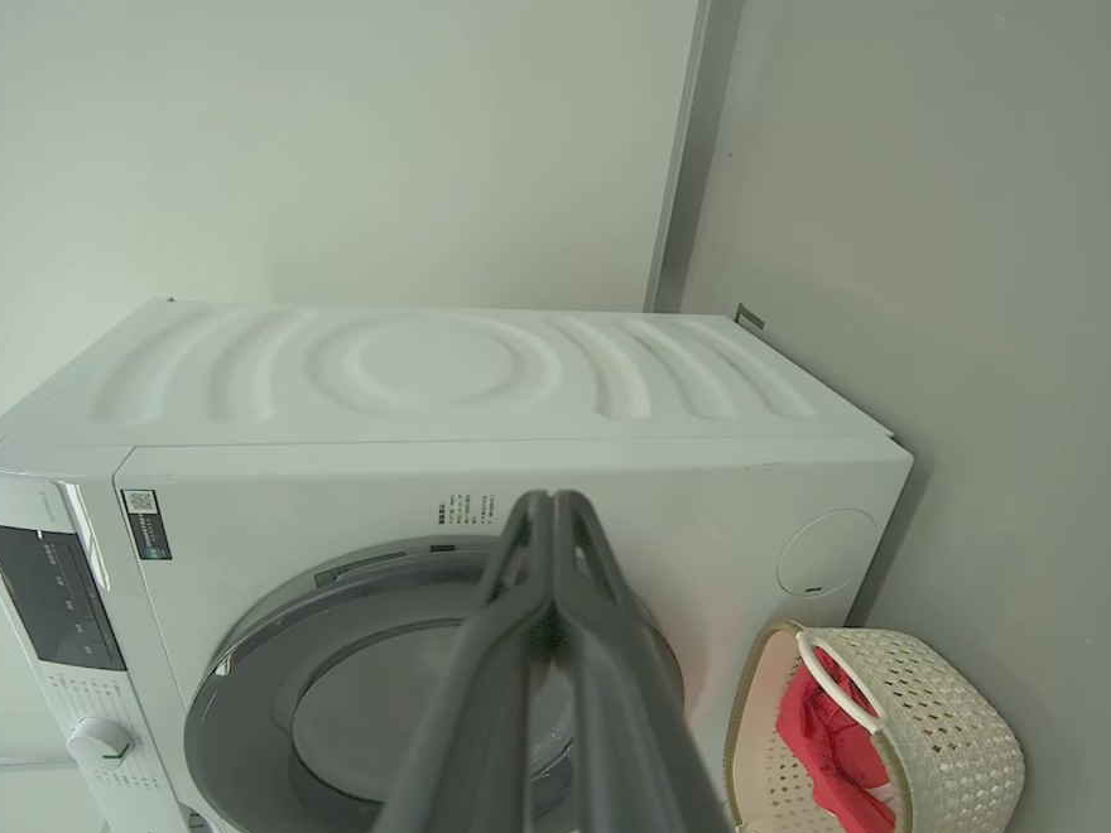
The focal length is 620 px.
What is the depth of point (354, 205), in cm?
86.4
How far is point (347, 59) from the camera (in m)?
0.77
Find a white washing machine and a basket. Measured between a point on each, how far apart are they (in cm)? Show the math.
White washing machine: pixel (235, 496), depth ≈ 46.2 cm
Basket: pixel (960, 822), depth ≈ 43.0 cm
Offset in the image plane ≈ 57.6 cm
Depth offset = 46.2 - 43.0 = 3.2 cm
Total distance = sqrt(offset in the image plane^2 + depth offset^2) = sqrt(57.6^2 + 3.2^2) = 57.7 cm
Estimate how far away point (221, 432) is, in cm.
50.2
